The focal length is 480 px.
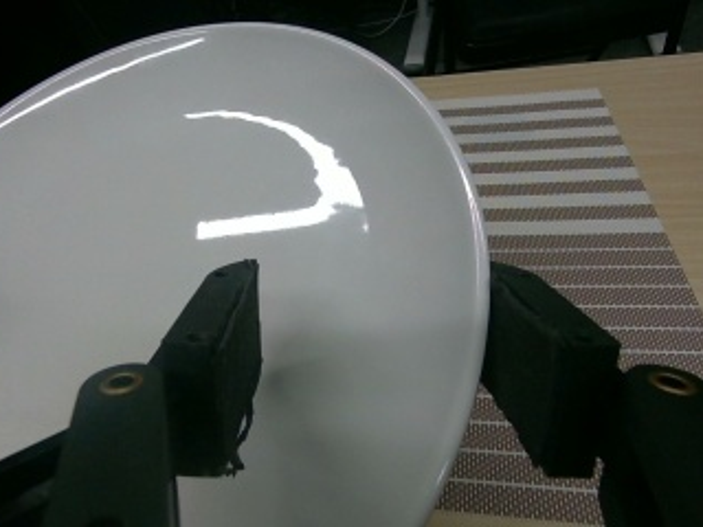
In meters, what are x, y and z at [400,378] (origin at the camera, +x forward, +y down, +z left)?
(0.094, 0.023, -0.010)

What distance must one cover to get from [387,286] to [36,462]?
0.241 ft

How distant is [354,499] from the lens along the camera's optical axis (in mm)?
85

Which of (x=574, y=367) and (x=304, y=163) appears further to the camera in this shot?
(x=304, y=163)

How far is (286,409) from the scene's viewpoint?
0.344 ft

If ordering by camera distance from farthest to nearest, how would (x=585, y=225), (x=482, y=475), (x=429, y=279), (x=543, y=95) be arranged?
(x=543, y=95) → (x=585, y=225) → (x=482, y=475) → (x=429, y=279)

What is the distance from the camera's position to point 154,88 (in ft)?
0.59

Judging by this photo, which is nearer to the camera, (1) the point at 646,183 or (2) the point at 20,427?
(2) the point at 20,427

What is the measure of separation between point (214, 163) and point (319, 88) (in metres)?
0.05

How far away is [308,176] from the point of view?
152 mm

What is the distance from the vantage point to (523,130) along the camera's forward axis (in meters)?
0.34

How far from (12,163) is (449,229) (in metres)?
0.16

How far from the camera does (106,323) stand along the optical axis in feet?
0.49

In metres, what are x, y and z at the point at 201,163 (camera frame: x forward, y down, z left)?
(0.170, -0.036, 0.055)

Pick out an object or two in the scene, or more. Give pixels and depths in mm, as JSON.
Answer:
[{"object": "placemat", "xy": [574, 198], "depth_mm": 296}, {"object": "plate", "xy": [192, 220], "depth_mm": 164}]

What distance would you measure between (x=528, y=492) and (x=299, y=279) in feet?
0.45

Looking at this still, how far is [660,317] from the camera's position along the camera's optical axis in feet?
0.78

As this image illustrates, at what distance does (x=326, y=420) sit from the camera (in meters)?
0.10
